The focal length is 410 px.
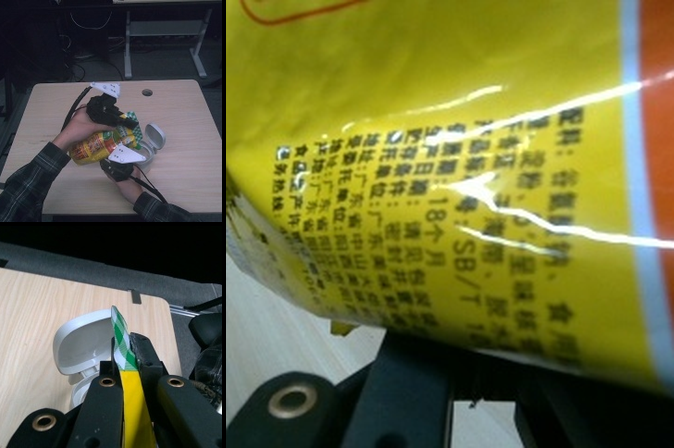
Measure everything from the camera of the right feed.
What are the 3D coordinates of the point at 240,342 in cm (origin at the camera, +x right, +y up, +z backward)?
(-12.8, -7.2, -23.8)

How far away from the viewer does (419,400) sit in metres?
0.061

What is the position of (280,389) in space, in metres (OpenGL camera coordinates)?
(-0.027, -0.027, -0.064)

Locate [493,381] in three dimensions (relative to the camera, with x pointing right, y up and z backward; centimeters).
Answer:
(0.9, -3.4, -8.8)

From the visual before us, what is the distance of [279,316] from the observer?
0.855 ft

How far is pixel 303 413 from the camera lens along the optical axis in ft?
0.194

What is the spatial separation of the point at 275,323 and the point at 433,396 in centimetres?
22.5

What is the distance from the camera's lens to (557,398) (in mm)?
64

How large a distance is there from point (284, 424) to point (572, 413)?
0.042 m

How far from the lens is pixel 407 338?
0.241 feet

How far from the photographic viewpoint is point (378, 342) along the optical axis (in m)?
0.241

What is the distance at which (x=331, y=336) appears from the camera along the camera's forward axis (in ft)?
0.804

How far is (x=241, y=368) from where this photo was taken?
221mm

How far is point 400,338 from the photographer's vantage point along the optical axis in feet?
0.241

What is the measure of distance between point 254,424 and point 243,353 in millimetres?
202
